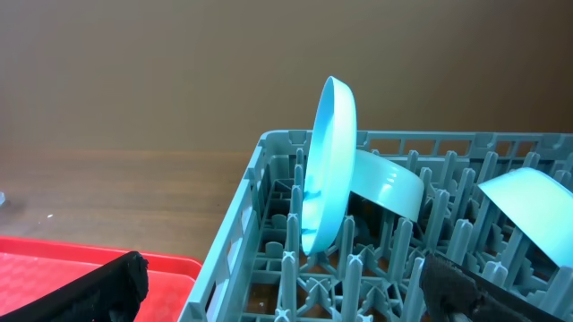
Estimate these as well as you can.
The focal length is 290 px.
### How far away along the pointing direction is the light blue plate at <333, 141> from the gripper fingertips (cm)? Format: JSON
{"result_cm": 14.0}

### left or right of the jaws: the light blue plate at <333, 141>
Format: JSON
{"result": "right"}

